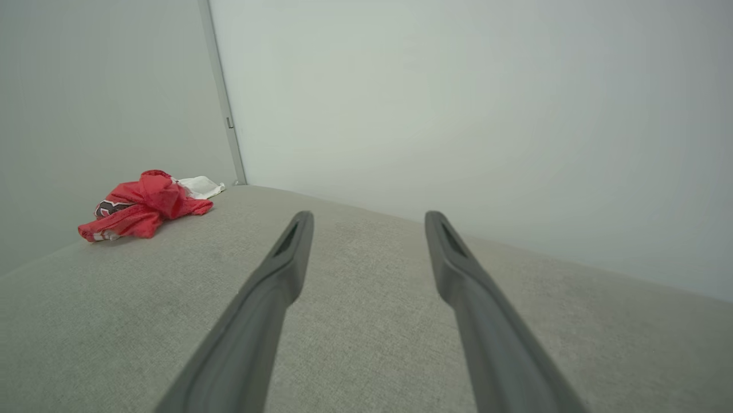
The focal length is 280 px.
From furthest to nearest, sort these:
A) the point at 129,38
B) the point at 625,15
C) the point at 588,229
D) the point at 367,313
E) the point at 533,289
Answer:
the point at 129,38 → the point at 588,229 → the point at 625,15 → the point at 533,289 → the point at 367,313

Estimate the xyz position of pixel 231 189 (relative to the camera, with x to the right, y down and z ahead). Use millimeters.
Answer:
(-317, -33, 655)

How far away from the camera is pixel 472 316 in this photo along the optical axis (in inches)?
2.69

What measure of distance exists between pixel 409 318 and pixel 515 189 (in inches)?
15.92

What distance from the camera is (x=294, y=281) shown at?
85 mm

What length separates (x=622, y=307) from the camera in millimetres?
289

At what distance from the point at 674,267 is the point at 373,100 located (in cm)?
66.3

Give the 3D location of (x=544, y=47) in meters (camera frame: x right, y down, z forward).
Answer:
(0.302, -0.262, 0.456)

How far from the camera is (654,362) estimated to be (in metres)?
0.224

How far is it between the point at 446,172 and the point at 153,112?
0.788 m

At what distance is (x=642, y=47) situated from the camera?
0.391m

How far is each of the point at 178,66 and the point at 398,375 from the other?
940mm

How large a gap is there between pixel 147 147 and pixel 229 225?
500 mm

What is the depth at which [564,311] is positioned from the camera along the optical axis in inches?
11.10

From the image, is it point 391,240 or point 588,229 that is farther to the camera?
point 588,229

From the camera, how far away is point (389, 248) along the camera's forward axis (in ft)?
1.289

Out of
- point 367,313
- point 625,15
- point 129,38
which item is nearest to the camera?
point 367,313

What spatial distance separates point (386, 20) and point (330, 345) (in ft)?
2.008

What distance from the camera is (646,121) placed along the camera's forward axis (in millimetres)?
416

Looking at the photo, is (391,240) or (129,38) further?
(129,38)

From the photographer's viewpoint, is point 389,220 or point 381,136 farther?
point 381,136

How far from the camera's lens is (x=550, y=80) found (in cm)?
46.7

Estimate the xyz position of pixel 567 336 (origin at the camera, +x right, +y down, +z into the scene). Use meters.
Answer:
(0.190, 0.125, 0.252)
